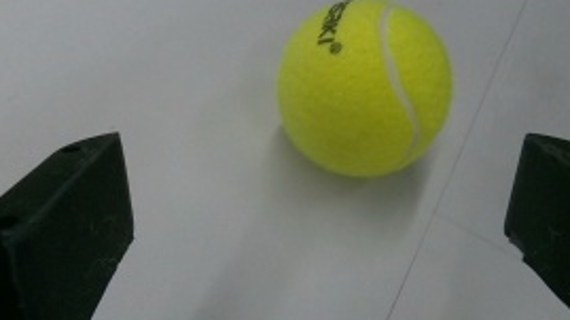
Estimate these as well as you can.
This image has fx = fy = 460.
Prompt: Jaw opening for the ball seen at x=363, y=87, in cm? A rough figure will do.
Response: 6

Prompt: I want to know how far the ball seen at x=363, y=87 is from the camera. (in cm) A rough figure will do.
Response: 15

